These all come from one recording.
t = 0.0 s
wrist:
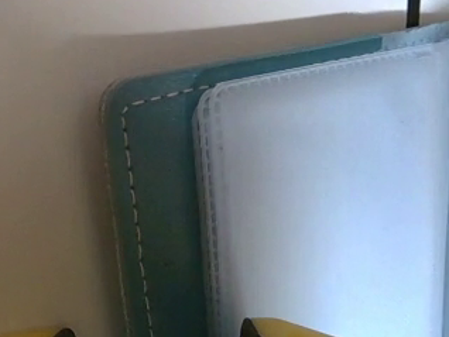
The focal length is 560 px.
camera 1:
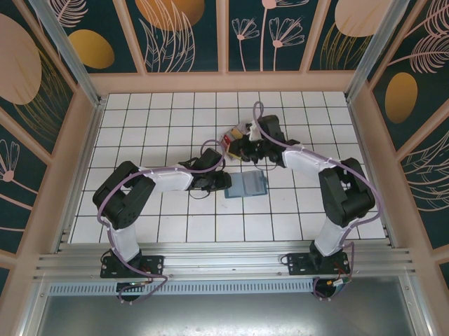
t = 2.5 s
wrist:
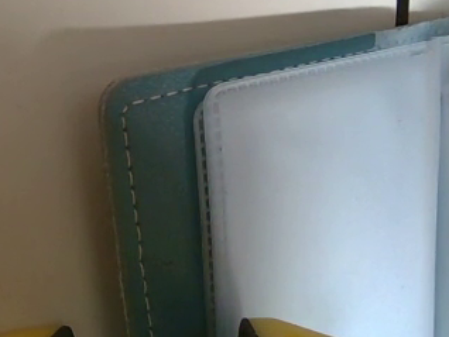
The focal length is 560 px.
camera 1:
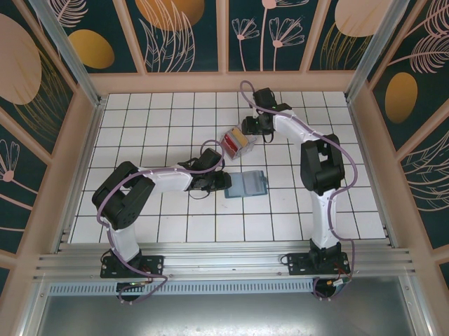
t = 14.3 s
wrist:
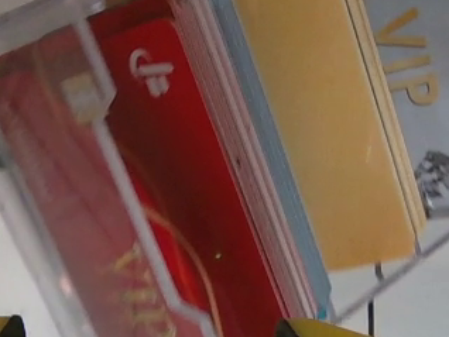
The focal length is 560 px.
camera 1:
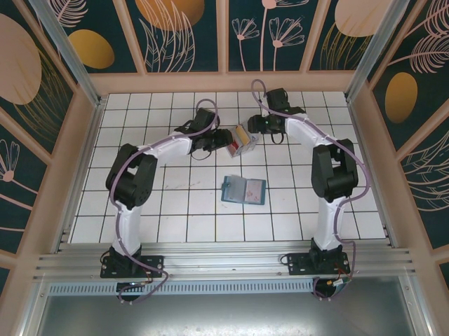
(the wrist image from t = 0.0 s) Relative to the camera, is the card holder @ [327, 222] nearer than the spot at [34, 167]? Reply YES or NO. NO.
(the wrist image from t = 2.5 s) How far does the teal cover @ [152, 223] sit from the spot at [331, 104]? 41 mm.
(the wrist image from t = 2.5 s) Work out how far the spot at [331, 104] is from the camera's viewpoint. 105 mm.
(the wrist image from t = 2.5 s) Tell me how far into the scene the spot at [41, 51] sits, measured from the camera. 79 mm.
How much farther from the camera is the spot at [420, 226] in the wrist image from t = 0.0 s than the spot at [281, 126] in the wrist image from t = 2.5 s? 25 mm.
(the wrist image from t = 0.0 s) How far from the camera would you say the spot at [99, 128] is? 86 mm.
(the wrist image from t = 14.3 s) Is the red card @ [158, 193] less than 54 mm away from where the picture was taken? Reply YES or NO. NO.
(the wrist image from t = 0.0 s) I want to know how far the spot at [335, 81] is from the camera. 103 mm.
